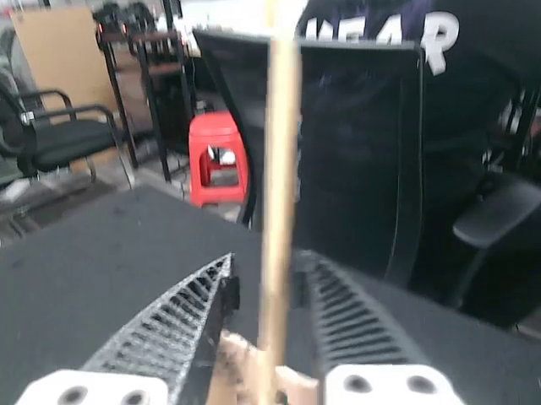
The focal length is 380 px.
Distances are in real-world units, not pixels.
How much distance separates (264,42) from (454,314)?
38.4cm

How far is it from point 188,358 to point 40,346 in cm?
34.1

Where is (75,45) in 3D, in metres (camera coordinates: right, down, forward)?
(-0.784, -0.628, 1.591)

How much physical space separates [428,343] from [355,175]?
28.4 centimetres

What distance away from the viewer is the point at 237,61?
22.37 inches

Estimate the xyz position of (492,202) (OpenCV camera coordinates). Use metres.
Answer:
(0.351, 0.009, 0.596)

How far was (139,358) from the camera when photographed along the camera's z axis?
0.084m

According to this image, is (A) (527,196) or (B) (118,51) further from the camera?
(B) (118,51)

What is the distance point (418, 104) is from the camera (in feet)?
1.441

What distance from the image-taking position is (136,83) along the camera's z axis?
5.644 feet

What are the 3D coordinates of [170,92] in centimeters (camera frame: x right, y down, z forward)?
(-41.8, -46.0, 168.9)

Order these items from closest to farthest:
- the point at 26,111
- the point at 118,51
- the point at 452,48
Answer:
the point at 452,48 → the point at 26,111 → the point at 118,51

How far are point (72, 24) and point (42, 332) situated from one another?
1558 mm

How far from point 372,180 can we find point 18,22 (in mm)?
1538

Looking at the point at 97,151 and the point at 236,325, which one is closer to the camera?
the point at 236,325

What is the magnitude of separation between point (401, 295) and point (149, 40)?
4.562 ft

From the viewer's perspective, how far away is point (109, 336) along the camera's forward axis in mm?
354

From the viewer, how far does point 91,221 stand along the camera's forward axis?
0.486 meters

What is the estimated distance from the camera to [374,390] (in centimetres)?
7.3

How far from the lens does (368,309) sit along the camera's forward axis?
9.6 cm

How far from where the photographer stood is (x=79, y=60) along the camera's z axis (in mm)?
1623

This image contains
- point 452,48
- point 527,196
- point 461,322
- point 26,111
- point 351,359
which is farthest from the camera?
point 26,111

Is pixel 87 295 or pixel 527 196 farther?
pixel 527 196
